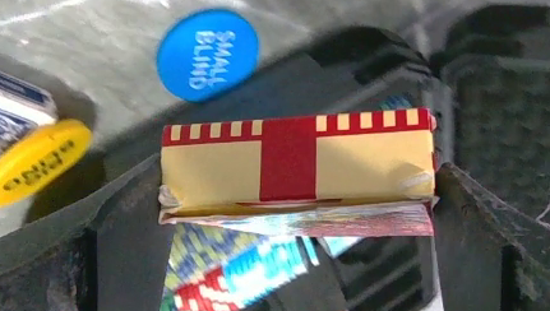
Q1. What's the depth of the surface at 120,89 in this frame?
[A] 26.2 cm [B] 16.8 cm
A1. A

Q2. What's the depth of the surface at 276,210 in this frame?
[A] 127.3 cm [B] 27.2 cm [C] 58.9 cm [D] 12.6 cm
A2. D

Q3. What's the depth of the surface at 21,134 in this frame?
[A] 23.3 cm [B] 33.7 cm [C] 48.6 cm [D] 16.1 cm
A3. A

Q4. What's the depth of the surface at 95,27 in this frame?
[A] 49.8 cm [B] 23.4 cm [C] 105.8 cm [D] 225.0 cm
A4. B

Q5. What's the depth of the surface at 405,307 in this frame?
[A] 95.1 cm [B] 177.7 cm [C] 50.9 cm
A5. C

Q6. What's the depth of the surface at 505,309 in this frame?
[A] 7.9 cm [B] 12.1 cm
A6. A

